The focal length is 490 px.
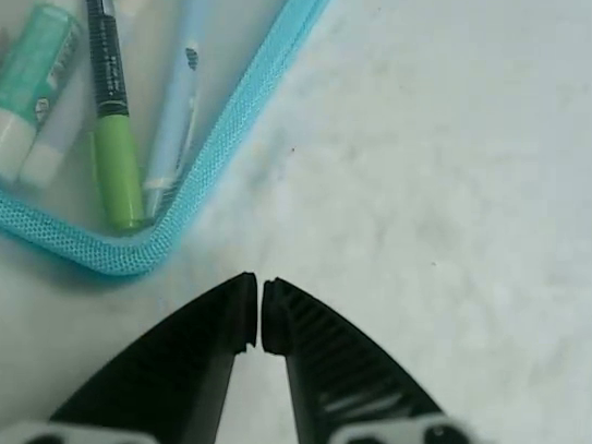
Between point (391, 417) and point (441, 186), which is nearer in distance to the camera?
point (391, 417)

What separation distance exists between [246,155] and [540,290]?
12.1cm

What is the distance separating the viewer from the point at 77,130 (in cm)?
18.7

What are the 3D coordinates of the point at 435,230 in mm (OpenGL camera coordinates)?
(53, -3, -193)

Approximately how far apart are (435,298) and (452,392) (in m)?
0.032

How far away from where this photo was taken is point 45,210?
0.574 ft

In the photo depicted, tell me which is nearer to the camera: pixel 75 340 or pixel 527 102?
pixel 75 340

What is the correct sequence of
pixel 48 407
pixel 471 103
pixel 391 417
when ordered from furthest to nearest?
pixel 471 103 → pixel 48 407 → pixel 391 417

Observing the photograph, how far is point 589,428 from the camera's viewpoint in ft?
0.566

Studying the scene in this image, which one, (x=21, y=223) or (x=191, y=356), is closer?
(x=191, y=356)

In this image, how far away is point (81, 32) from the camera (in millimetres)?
201

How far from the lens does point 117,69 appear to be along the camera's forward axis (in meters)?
0.192

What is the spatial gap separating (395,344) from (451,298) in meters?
0.028

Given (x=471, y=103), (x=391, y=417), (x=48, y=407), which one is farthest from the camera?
(x=471, y=103)

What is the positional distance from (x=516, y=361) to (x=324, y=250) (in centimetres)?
7.6

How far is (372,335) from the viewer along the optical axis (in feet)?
0.574

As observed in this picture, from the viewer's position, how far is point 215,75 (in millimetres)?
206

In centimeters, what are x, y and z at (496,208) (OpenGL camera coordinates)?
(7.9, 0.5, -20.0)

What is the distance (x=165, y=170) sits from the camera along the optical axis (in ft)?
0.605

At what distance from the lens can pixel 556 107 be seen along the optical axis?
223 mm

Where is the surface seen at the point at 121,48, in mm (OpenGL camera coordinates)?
(-74, 73, -205)

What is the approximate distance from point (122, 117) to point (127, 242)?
0.165 ft
